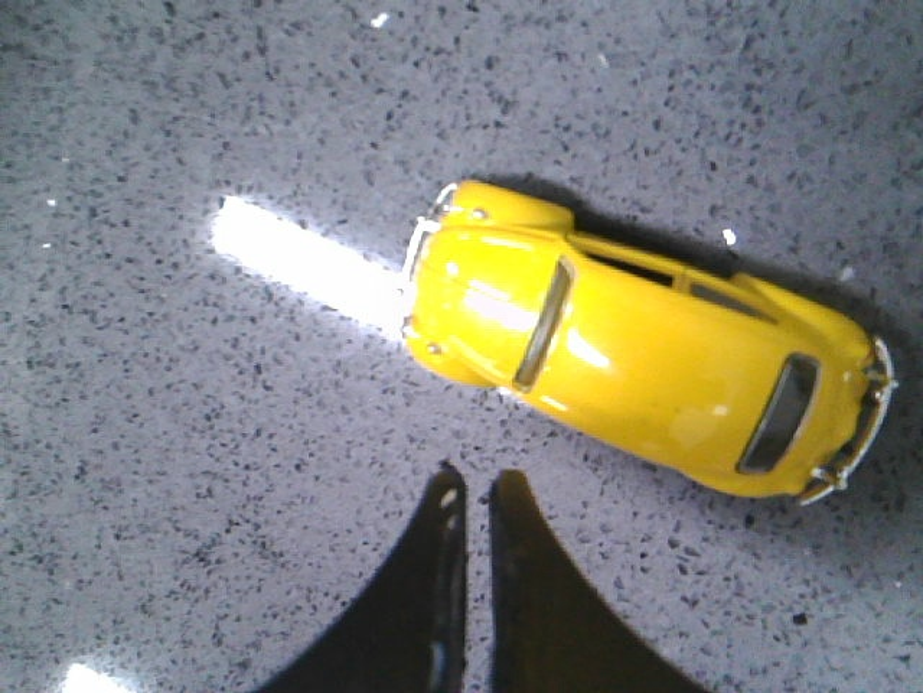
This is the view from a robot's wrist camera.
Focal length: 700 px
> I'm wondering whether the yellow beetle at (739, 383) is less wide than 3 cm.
No.
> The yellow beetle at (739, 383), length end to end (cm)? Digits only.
11.9
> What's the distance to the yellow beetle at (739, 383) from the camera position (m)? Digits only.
0.141
